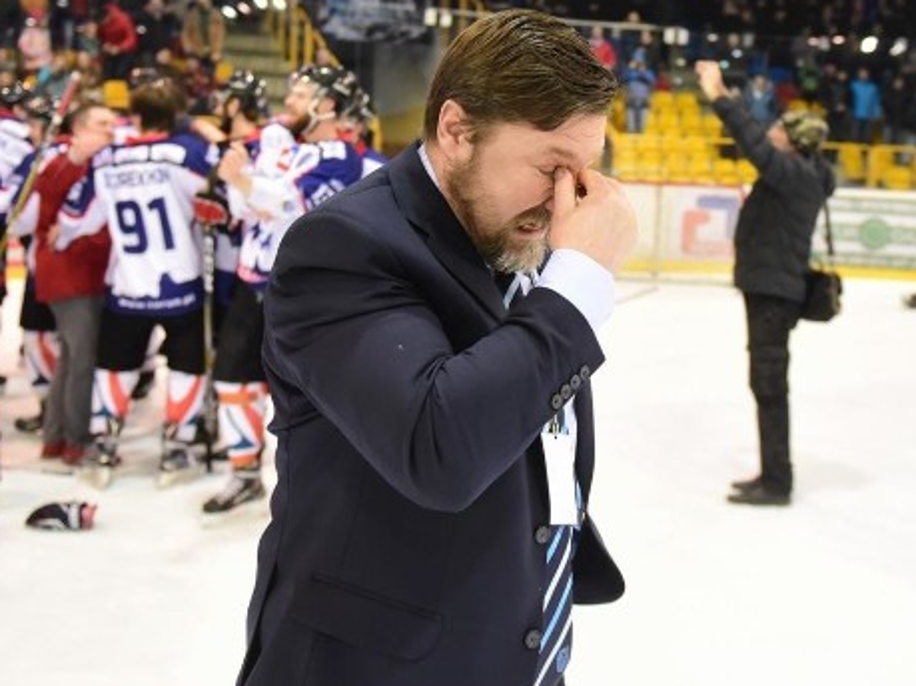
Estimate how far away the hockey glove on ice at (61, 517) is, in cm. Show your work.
Endpoints: (27, 515), (95, 515)
Physical size ≈ 27.1 cm
Apparent size = 95 − 27 = 68 px
Focal length ≈ 1150 px
Depth = focal length × physical size ÷ apparent size = 1150 × 27.1 ÷ 68 = 458.3 cm
